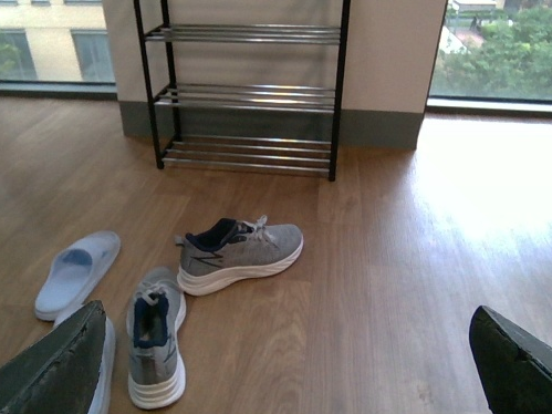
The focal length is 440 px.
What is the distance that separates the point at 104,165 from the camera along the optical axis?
1.245 meters

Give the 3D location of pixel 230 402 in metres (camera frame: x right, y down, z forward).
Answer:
(-0.066, 0.284, 0.629)

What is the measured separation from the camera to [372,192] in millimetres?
1157

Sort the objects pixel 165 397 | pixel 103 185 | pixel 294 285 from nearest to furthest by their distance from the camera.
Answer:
pixel 165 397 < pixel 294 285 < pixel 103 185

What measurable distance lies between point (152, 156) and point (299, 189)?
1.534 feet

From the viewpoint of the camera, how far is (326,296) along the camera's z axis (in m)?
0.814

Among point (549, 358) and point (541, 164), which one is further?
point (541, 164)

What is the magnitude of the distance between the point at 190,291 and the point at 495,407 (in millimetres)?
752

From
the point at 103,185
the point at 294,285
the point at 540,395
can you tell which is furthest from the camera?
the point at 103,185

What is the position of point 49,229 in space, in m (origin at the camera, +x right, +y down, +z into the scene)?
(-0.513, 0.051, 0.967)

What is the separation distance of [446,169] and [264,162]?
0.515m

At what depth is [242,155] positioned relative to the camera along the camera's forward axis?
1.299 metres

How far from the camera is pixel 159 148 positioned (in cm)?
123.8

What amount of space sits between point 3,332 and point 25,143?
0.847 m

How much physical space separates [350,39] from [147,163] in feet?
2.199

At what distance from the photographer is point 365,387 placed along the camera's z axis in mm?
660

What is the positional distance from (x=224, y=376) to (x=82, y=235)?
0.493 m

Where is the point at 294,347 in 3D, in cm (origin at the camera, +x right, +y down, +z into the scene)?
(3.0, 22.8, 71.5)

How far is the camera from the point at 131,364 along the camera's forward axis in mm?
636

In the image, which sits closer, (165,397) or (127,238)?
(165,397)

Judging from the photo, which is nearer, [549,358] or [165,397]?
[549,358]

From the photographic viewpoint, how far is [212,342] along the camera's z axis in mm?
717

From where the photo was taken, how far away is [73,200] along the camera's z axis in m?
1.076
